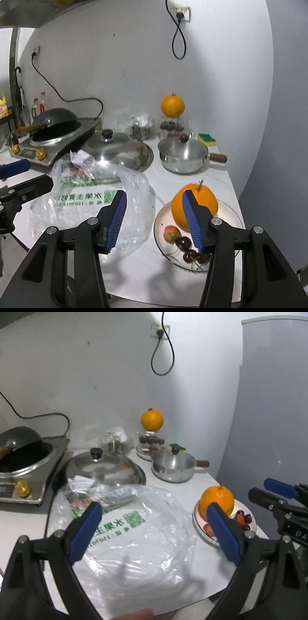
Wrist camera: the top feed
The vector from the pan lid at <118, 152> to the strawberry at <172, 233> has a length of 12.5 inches.
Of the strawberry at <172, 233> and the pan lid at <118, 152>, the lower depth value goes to the strawberry.
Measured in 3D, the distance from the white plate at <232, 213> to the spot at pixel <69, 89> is 38.1 inches.
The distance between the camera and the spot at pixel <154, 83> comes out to 25.1 inches.
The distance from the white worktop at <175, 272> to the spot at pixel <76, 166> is 14.6 inches.
